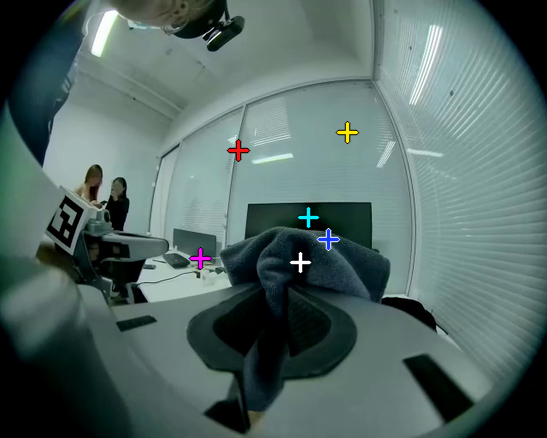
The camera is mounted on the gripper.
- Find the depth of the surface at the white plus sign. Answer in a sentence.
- Its depth is about 9.1 cm.
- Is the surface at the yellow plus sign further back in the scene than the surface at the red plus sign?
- No.
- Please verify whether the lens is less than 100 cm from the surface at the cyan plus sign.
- Yes.
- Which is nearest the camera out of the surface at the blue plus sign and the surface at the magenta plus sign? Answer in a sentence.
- The surface at the blue plus sign sits closer.
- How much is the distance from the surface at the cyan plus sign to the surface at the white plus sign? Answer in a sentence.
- It comes to 50.9 cm.
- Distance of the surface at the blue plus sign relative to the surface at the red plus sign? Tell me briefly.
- approx 122.2 cm
